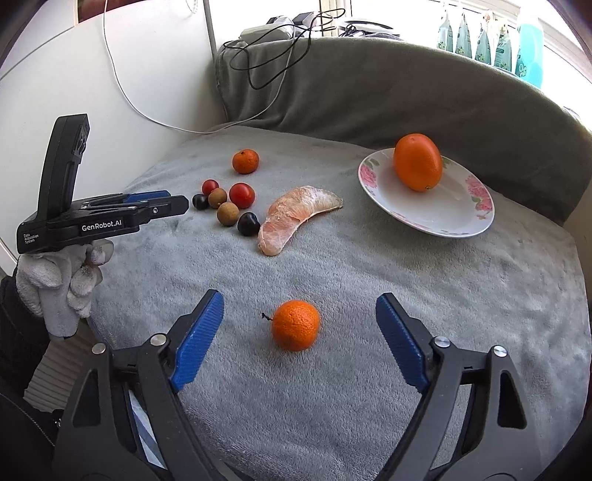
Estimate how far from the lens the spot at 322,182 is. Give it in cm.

29.6 centimetres.

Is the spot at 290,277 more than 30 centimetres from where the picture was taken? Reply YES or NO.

NO.

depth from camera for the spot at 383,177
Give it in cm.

27.5 centimetres.

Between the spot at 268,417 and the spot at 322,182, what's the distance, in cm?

26.8 centimetres.

